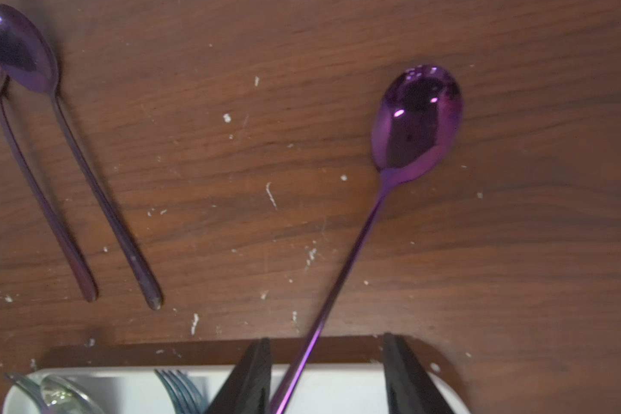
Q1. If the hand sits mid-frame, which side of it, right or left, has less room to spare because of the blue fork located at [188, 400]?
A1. Left

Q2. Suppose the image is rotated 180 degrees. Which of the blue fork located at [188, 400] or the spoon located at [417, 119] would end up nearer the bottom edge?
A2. The spoon

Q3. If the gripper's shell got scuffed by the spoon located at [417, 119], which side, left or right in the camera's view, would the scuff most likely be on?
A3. Right

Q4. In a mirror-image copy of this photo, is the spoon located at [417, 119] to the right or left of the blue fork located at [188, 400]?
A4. Left

